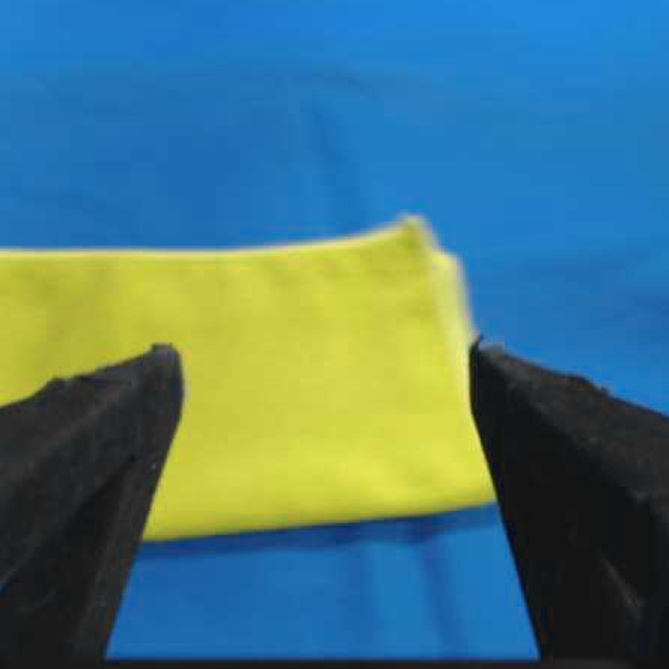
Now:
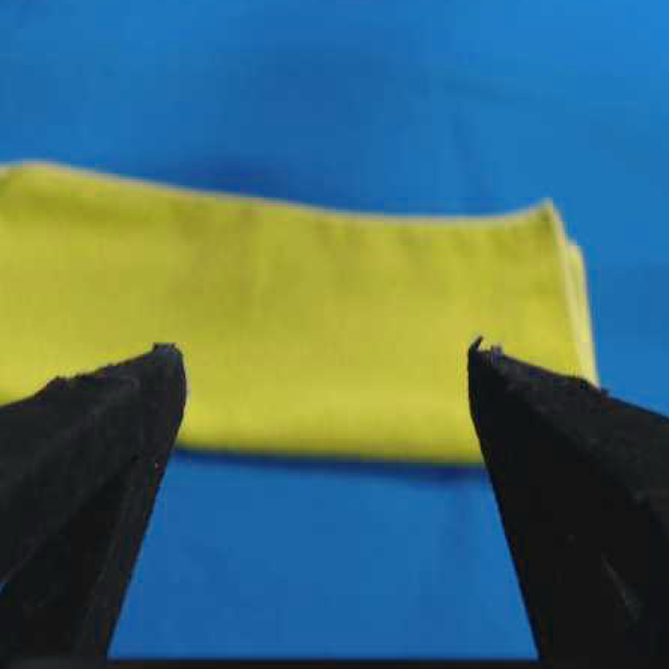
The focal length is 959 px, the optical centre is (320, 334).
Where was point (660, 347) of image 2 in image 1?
[542, 355]
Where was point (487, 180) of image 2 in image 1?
[351, 189]
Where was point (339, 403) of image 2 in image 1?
[220, 471]
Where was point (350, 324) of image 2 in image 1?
[222, 380]
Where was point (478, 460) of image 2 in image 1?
[367, 512]
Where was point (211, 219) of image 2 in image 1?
[64, 278]
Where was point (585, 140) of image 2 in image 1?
[450, 128]
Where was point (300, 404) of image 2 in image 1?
[179, 479]
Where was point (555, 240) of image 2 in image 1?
[425, 253]
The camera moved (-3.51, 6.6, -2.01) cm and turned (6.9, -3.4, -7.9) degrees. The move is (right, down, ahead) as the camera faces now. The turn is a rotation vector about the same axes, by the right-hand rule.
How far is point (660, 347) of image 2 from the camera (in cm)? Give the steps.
Match in image 1: (542, 355)
Lens distortion: small
Corrected for the turn = (542, 355) rotated by (-6.9, 3.4, 7.9) degrees = (593, 508)
Shift in y = 508 - 347 = 161 px
Pixels from centre = 508 - 334 = 174 px
Depth = (focal length × move down - pixels from centre × move ahead) / shift = (959 × 6.6 - 174 × (-2.01)) / 161 = (6329.4 - (-349.74)) / 161 = 6679.14 / 161 = 41.5 cm
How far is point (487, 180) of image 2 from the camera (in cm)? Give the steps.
Match in image 1: (351, 189)
Lens distortion: small
Corrected for the turn = (351, 189) rotated by (-6.9, 3.4, 7.9) degrees = (419, 314)
Shift in y = 314 - 180 = 134 px
Pixels from centre = 314 - 334 = -20 px
Depth = (focal length × move down - pixels from centre × move ahead) / shift = (959 × 6.6 - (-20) × (-2.01)) / 134 = (6329.4 - 40.2) / 134 = 6289.2 / 134 = 46.9 cm
